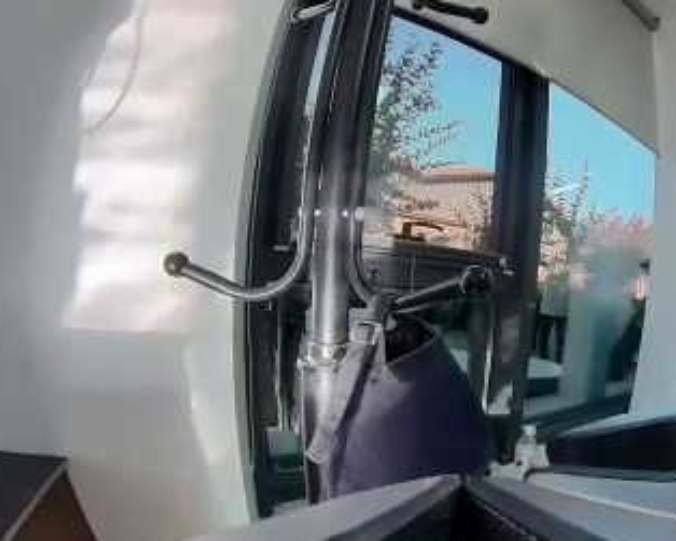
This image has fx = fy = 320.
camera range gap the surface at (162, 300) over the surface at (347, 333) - 21 centimeters
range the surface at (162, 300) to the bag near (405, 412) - 42 centimeters
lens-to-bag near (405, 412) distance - 17 centimeters
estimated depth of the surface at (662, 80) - 97 centimeters
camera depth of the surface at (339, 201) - 26 centimeters
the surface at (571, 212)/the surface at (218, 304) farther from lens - the surface at (571, 212)
